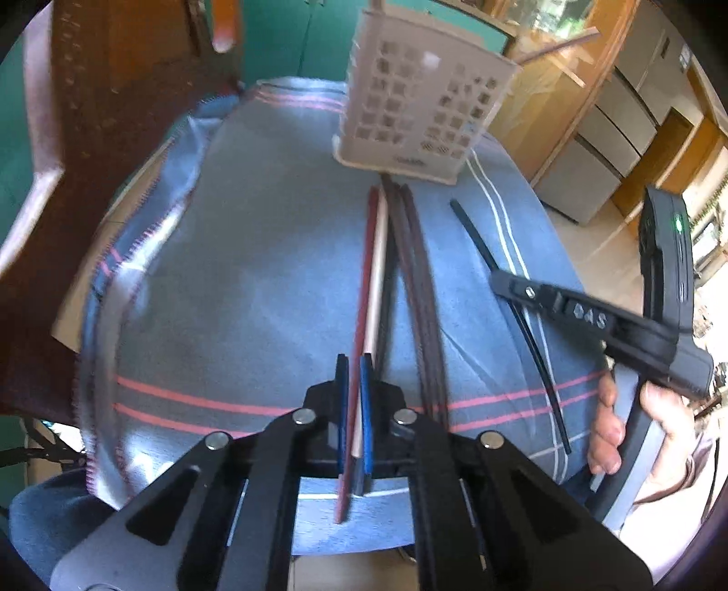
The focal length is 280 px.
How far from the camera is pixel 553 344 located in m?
0.179

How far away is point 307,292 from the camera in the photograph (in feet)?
0.546

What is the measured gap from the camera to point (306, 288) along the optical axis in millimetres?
168

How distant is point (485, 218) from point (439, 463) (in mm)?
244

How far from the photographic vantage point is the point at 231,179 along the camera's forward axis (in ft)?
0.630

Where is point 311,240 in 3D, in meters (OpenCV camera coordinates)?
(-0.028, -0.037, 0.188)

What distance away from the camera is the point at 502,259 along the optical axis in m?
0.218

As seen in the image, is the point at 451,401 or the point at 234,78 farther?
the point at 234,78

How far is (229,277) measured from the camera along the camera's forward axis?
6.08 inches

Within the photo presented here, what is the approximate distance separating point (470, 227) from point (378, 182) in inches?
3.70

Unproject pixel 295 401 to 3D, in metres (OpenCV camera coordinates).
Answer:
(-0.029, 0.054, 0.131)

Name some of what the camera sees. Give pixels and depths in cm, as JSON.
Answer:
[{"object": "pale chopstick", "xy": [377, 277], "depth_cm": 17.9}, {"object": "dark red chopstick", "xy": [361, 313], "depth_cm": 16.7}, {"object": "blue cloth", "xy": [272, 254], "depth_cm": 17.3}]

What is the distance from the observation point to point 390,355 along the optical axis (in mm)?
157

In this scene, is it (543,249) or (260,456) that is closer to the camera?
(260,456)

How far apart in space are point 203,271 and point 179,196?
2.91 inches

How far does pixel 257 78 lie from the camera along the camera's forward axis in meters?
0.953

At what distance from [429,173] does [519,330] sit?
0.178 m

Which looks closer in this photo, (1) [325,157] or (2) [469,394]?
(2) [469,394]
